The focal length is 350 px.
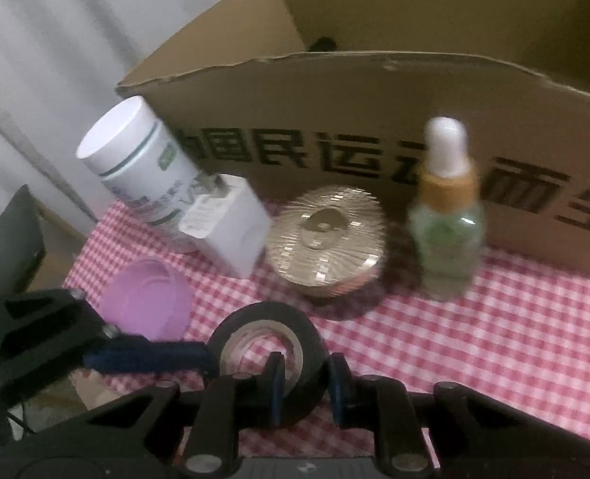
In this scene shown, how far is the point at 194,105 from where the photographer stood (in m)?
0.177

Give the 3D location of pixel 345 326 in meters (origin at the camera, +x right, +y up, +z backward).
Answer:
(0.025, -0.044, -0.174)

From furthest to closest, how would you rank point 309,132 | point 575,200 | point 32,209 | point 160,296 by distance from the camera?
point 32,209, point 160,296, point 309,132, point 575,200

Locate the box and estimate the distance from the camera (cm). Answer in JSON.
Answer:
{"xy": [405, 111], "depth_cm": 12.2}

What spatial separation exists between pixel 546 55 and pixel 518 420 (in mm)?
304

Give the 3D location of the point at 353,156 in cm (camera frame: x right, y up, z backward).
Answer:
(2.7, 3.9, -16.1)

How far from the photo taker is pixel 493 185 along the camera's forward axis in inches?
5.14

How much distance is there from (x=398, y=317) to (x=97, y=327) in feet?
0.462

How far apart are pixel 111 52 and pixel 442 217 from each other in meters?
1.232

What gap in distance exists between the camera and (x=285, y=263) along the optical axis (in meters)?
0.157

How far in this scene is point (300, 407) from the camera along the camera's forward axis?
0.126 metres

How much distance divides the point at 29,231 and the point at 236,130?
613mm

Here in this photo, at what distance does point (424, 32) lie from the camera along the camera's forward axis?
268 mm

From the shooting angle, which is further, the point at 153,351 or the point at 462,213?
the point at 153,351

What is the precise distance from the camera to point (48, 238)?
78.1 centimetres

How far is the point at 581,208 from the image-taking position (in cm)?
10.9

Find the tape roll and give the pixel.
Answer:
(270, 347)

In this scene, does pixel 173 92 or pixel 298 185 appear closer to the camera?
pixel 173 92

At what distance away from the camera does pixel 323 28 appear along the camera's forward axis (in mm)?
316
